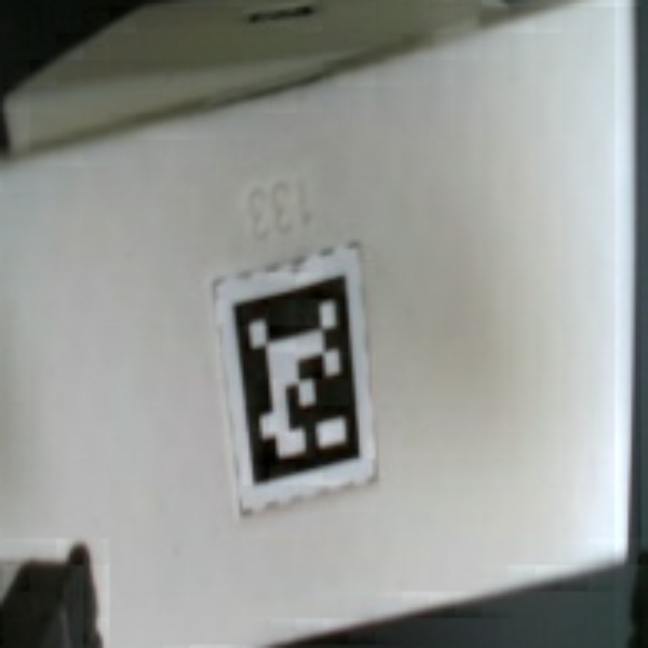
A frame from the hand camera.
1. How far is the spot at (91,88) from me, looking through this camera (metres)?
0.109 m
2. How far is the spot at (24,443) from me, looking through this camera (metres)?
0.092 m
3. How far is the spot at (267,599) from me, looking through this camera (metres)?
0.098 m
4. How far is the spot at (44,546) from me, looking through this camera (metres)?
0.095 m
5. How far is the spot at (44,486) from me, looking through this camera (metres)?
0.093 m
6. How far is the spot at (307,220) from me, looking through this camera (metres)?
0.088 m
